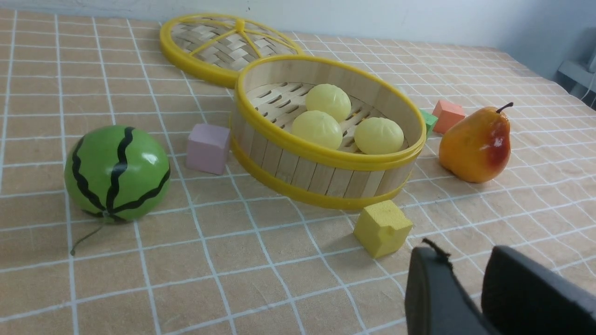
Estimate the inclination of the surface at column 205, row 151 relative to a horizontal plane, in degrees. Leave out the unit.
90

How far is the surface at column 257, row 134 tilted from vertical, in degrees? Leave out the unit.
4

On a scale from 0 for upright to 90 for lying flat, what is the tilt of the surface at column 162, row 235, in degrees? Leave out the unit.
90

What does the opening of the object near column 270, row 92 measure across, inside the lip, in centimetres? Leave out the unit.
21.0

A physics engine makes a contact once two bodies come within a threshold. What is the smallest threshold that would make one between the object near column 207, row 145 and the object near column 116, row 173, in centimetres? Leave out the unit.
6.3

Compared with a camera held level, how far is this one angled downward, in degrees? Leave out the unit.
36

